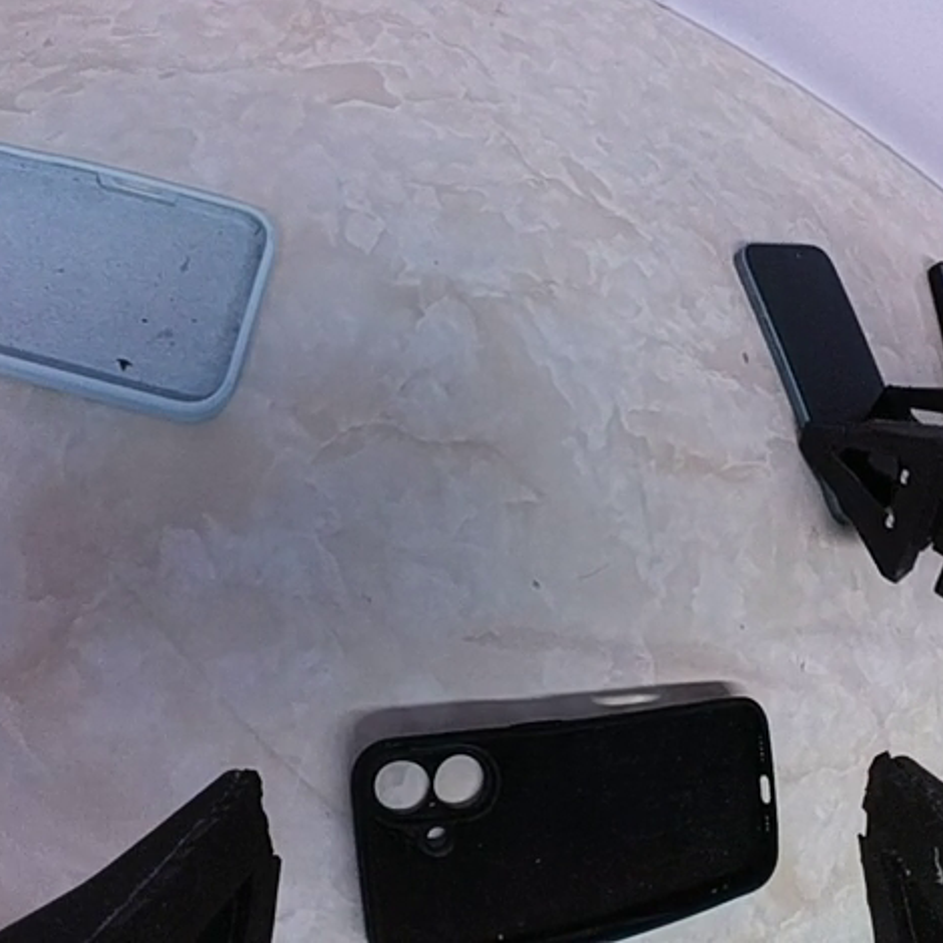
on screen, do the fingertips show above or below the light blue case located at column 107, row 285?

below

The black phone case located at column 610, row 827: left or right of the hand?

right

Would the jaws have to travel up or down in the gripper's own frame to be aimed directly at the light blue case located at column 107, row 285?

up

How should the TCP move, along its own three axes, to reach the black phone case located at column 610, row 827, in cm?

right 1.7, down 11.4, forward 7.5

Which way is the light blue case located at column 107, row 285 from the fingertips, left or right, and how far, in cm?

left 14.2

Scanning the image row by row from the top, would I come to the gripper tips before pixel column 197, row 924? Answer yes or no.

yes

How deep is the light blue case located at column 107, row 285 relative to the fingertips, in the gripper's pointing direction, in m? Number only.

0.131

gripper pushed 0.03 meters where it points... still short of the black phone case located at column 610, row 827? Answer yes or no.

yes

